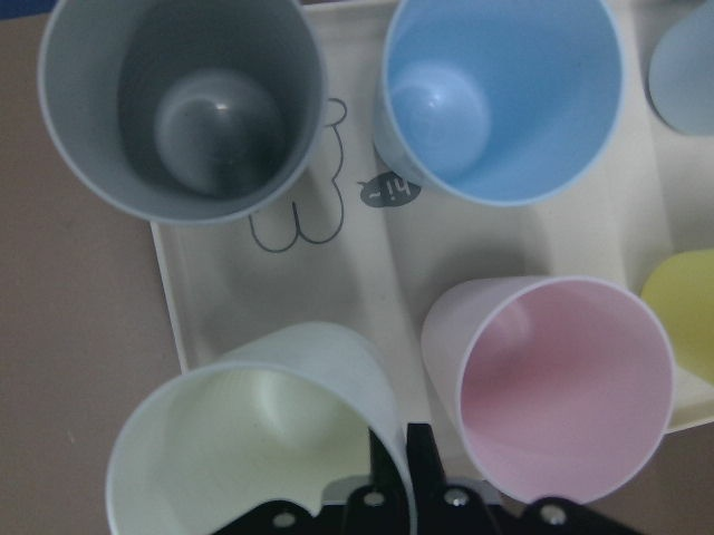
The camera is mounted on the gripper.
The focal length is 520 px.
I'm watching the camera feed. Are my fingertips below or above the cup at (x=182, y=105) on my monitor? below
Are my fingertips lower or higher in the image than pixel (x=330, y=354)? lower
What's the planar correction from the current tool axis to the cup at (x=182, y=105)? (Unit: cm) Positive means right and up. (-8.6, 11.8)
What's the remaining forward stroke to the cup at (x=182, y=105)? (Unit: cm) 6.6
